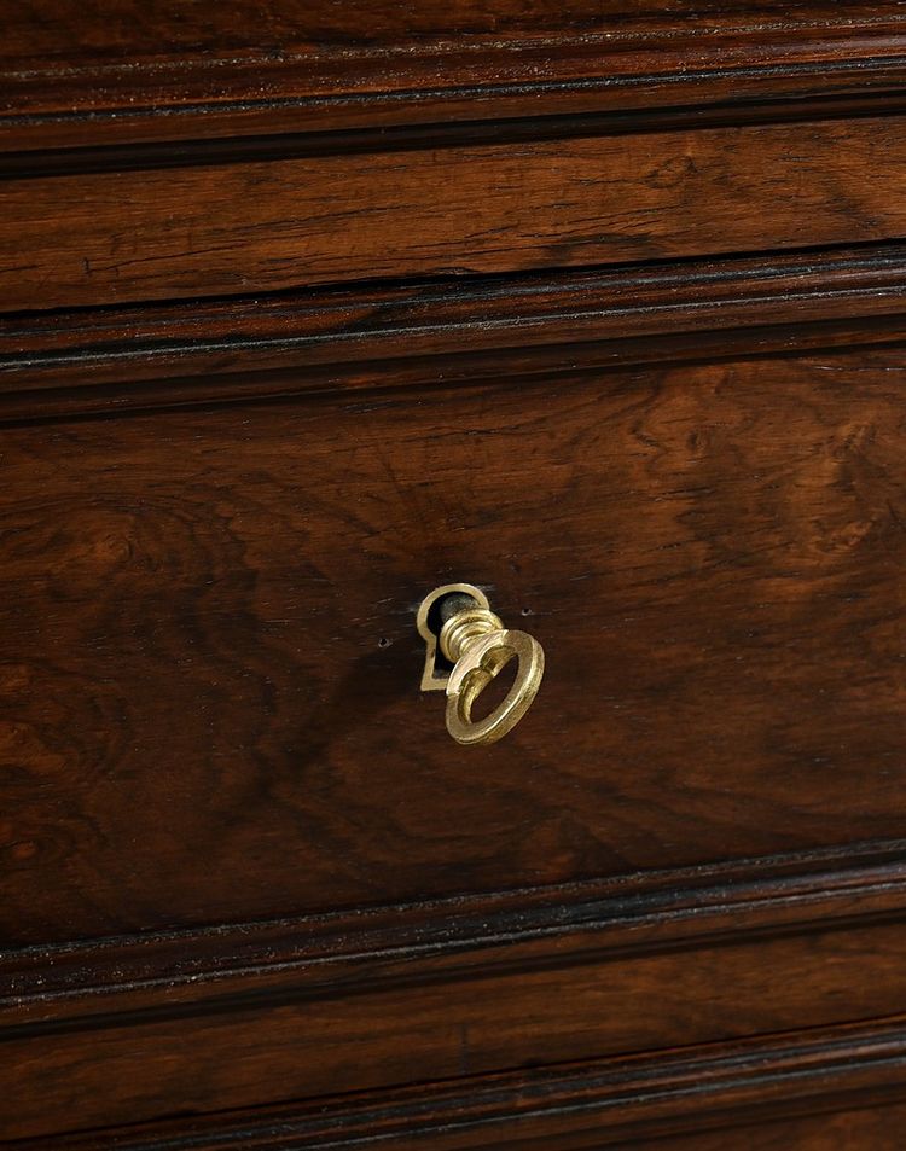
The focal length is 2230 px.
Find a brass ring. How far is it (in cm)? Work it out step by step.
Position in the image: (480, 678)
Opposite edges: (457, 742), (526, 632)
Apparent span = sqrt((526 - 457)^2 + (742 - 632)^2) = 130 px
Actual span: about 2.9 cm
Distance = focal length * actual span / apparent span = 2230 * 2.9 / 130 = 49.7 cm
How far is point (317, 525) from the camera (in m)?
0.529
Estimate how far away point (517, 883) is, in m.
0.570
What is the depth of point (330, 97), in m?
0.484
